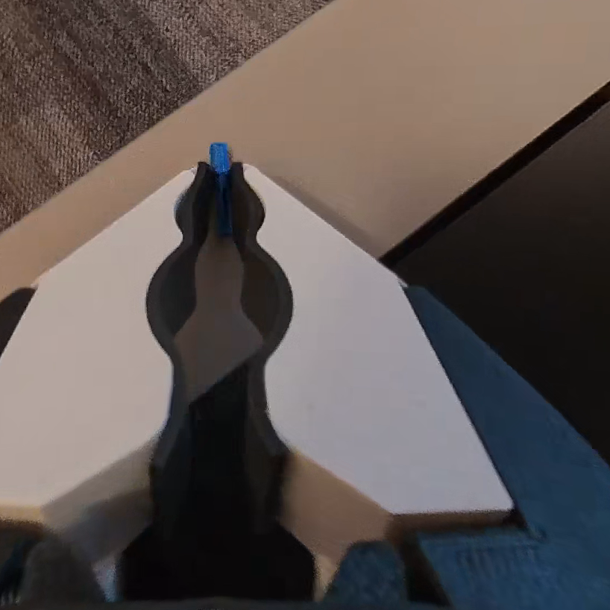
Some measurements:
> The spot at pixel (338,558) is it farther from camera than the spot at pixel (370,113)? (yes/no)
no
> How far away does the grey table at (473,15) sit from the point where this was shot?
roughly 16.3 centimetres
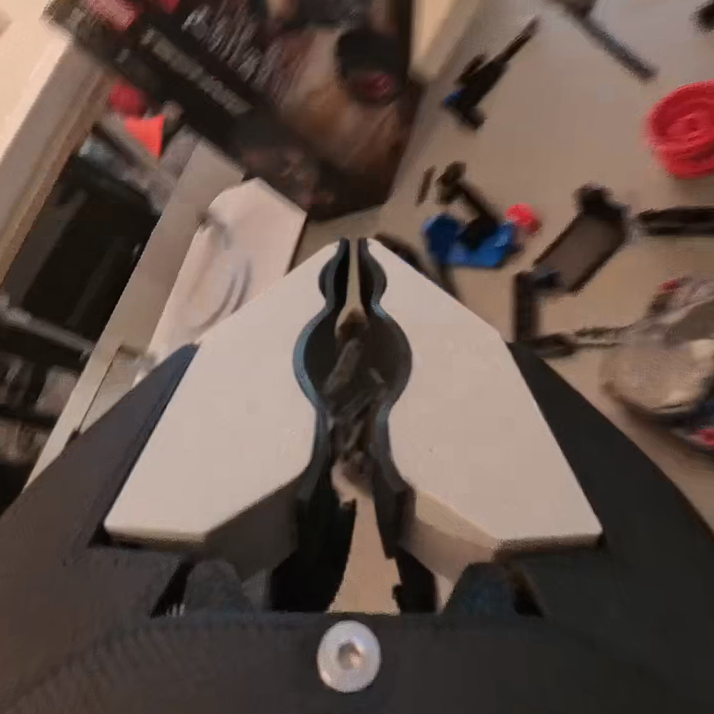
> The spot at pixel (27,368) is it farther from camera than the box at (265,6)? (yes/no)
yes
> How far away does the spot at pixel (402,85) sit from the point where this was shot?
roughly 31.5 centimetres
